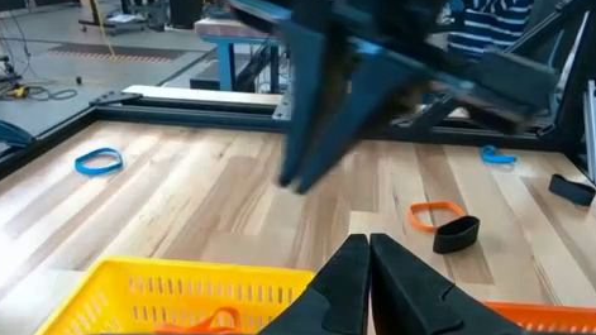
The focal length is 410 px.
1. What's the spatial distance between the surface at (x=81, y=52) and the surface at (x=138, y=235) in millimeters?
4923 millimeters
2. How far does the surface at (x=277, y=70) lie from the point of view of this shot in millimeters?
2941 millimeters
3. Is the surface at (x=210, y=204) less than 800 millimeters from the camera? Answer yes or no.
yes
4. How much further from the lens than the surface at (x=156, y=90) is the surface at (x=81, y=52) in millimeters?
3863 millimeters
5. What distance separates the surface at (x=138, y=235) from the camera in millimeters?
408 millimeters
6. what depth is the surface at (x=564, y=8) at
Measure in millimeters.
509 millimeters
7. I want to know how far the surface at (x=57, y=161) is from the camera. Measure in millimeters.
549 millimeters
